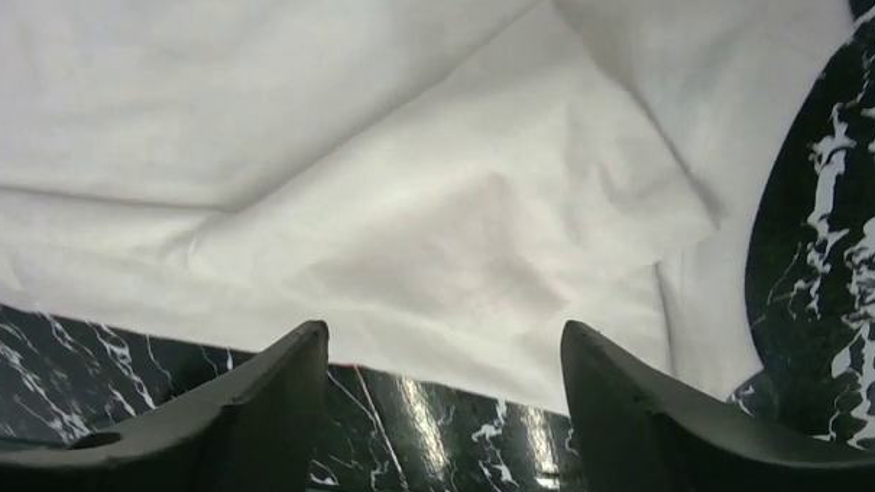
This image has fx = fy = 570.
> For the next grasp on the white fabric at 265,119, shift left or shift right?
Left
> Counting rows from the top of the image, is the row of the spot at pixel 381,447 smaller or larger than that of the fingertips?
Larger
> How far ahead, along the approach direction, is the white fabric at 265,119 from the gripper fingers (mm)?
135 millimetres
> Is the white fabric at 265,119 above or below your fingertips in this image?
Above
